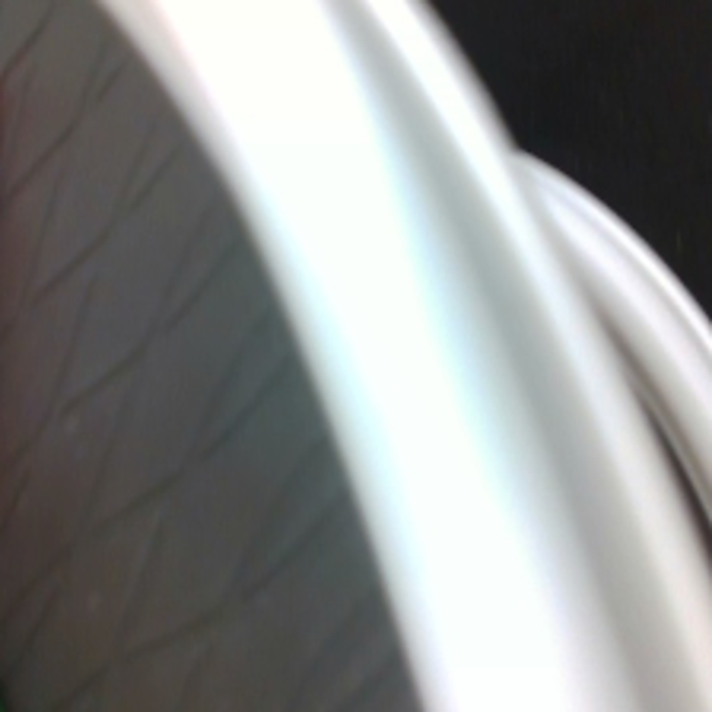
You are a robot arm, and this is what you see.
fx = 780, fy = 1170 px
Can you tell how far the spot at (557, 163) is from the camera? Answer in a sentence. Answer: The picture puts the spot at (557, 163) at a depth of 24.0 centimeters.
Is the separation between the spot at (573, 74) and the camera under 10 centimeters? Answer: No
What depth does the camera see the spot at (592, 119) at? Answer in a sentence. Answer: The range from the camera to the spot at (592, 119) is 23.5 centimeters.
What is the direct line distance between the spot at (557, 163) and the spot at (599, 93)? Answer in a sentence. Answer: The Euclidean distance from the spot at (557, 163) to the spot at (599, 93) measures 1.8 centimeters.
